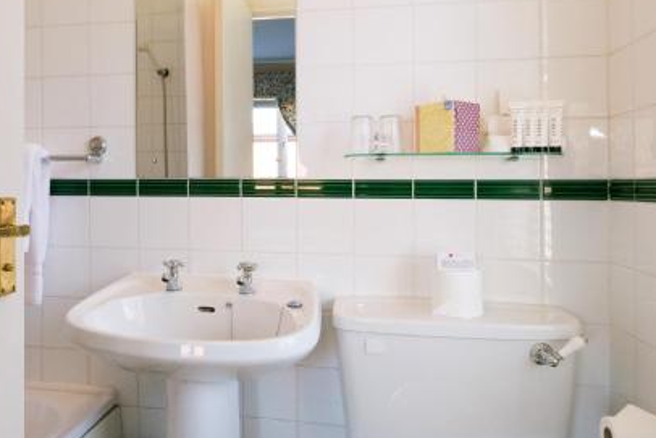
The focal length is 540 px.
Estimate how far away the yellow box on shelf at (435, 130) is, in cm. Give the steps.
Opposite edges: (435, 102), (435, 153)
Real size ≈ 13.3 cm
Apparent size = 153 − 102 = 51 px
Depth = focal length × real size ÷ apparent size = 540 × 13.3 ÷ 51 = 140.8 cm
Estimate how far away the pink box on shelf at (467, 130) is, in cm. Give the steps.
Opposite edges: (467, 101), (468, 153)
Real size ≈ 13.4 cm
Apparent size = √((468 − 467)² + (153 − 101)²) = 52 px
Depth = focal length × real size ÷ apparent size = 540 × 13.4 ÷ 52 = 139.2 cm
